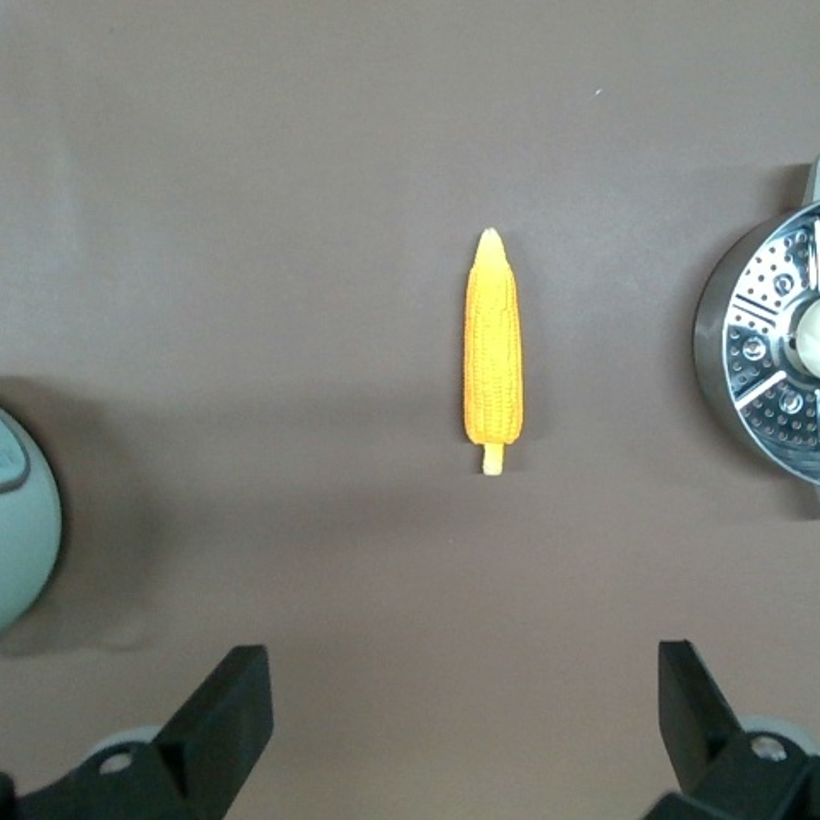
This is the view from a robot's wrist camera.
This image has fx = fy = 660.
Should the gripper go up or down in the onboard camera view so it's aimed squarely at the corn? up
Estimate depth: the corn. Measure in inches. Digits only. 21.1
